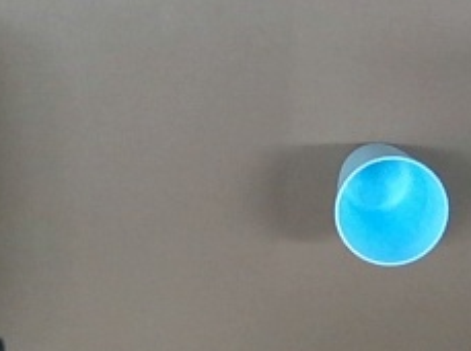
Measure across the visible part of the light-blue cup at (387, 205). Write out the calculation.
Physical size ≈ 8.3 cm
Edges: (336, 205), (447, 205)
Apparent size = 447 - 336 = 111 px
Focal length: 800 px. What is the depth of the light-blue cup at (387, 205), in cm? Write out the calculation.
Depth = focal length * physical size / apparent size = 800 * 8.3 / 111 = 59.8 cm
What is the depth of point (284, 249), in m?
0.63
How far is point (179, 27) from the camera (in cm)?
60.0
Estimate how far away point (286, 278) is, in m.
0.64
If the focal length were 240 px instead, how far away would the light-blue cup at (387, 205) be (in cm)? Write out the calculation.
Depth = focal length * physical size / apparent size = 240 * 8.3 / 111 = 17.9 cm
